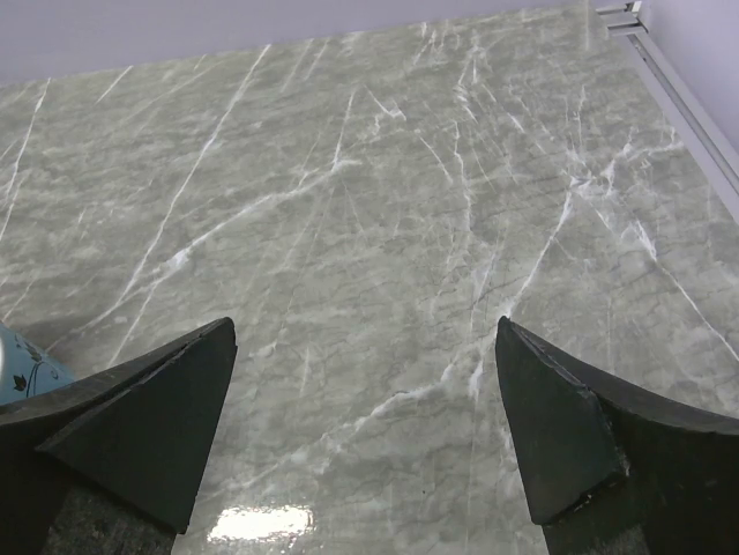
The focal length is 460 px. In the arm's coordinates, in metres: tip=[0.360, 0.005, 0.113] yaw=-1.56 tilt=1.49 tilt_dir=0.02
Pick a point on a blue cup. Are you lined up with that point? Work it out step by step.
Blue cup: at (17, 363)
Where the gripper would land if it went straight down: (396, 428)
Offset right in the picture ≈ -0.131 m
Offset up in the picture ≈ -0.002 m
Picture right, in the arm's axes = (cos(yaw), sin(yaw)) = (cos(-1.56), sin(-1.56)) = (0.011, -1.000)
Picture up, in the arm's axes = (-sin(yaw), cos(yaw)) = (1.000, 0.011)
Move = offset right · picture right + offset up · picture up = -0.131 · (0.011, -1.000) + (-0.002) · (1.000, 0.011) = (-0.003, 0.131) m
Target = tip + move = (0.360, 0.005) + (-0.003, 0.131) = (0.357, 0.136) m
Distance to move = √((-0.003)² + 0.131²) = 0.131 m
Lined up (within 0.02 m)? 0.131 ≥ 0.02, so no
